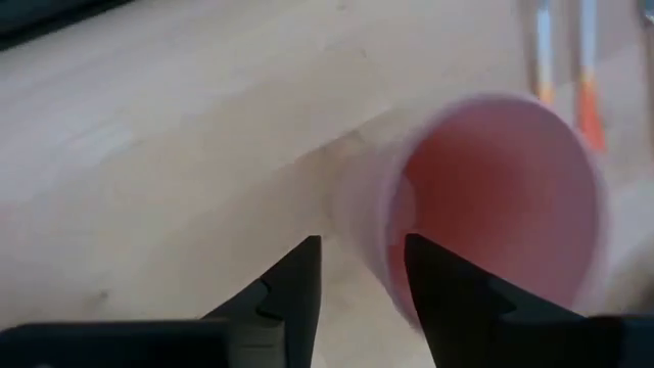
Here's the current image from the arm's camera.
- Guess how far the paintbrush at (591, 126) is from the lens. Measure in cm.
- 25cm
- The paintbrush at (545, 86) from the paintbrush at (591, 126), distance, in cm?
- 5cm
